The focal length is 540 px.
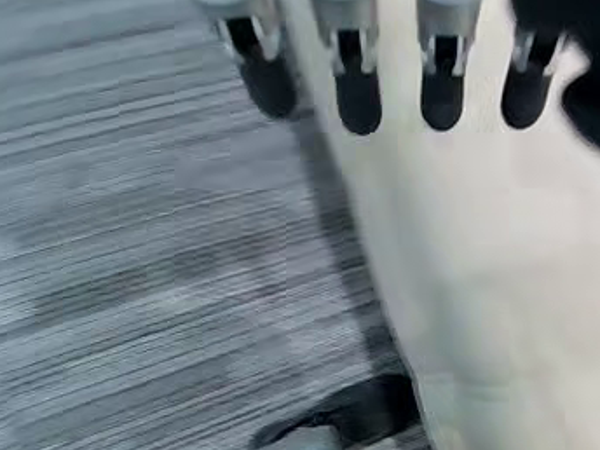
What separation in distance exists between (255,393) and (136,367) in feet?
0.41

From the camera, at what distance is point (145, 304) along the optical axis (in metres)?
0.63

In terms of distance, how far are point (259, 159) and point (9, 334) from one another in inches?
12.53

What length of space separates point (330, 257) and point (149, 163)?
0.741 ft

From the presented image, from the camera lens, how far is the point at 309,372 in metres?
0.61

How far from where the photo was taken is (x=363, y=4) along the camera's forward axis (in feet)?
0.46

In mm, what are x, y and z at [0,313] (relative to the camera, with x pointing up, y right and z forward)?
(-96, -303, 632)

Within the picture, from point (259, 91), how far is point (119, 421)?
0.53 m

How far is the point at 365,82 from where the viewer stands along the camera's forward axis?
0.17 m

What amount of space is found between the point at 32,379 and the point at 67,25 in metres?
0.40

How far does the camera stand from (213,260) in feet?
2.11

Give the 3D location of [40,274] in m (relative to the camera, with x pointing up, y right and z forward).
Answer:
(-0.057, -0.267, 0.643)

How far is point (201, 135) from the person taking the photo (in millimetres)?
685

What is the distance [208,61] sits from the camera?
70.9 cm

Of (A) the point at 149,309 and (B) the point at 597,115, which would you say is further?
(A) the point at 149,309

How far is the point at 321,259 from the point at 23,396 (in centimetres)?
33.6

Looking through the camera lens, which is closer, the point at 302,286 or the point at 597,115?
the point at 597,115

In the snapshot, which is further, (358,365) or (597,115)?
(358,365)

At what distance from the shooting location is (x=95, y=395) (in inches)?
23.89

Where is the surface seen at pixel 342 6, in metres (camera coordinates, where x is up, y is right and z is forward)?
(0.052, 0.011, 0.140)

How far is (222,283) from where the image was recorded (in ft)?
2.09
